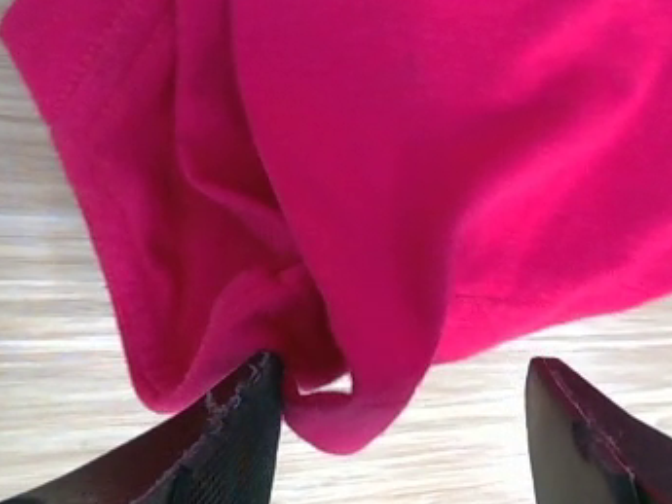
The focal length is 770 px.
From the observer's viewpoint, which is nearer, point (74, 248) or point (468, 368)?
point (74, 248)

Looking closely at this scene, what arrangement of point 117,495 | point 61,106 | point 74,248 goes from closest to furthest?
point 117,495
point 61,106
point 74,248

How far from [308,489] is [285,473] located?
0.01 metres

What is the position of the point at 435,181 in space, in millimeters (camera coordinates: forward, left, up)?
(160, -21, 15)

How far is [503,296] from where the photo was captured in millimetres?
175

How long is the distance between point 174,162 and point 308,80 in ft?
0.11

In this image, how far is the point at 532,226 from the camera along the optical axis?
0.17 meters

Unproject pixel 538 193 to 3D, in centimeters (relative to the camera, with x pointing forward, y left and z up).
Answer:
(16.5, -4.5, 1.3)

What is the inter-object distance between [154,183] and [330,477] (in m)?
0.13

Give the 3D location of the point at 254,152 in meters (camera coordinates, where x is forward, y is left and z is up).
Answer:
(0.159, 0.016, 0.020)

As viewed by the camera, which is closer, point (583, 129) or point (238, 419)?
point (238, 419)

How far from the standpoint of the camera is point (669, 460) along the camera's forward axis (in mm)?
87

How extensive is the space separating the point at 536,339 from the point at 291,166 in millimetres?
117

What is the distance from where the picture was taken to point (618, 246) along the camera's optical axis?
0.561 feet

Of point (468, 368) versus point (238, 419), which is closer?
point (238, 419)

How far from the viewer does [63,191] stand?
0.17 metres

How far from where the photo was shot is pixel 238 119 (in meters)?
0.16

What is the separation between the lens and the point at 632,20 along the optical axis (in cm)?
15.7

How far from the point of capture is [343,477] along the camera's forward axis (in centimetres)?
25.2

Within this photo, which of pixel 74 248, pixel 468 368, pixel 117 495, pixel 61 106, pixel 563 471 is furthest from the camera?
pixel 468 368

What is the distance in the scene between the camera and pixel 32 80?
0.15 metres

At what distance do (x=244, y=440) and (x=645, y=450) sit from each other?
0.189 feet
